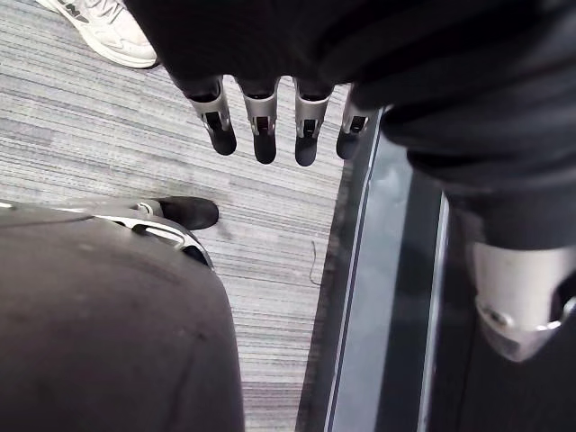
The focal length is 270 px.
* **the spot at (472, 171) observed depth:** 8 centimeters.
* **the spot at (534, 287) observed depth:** 11 centimeters.
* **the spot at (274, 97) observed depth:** 16 centimeters.
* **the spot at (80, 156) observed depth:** 51 centimeters.
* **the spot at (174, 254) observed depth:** 20 centimeters.
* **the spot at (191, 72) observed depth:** 9 centimeters.
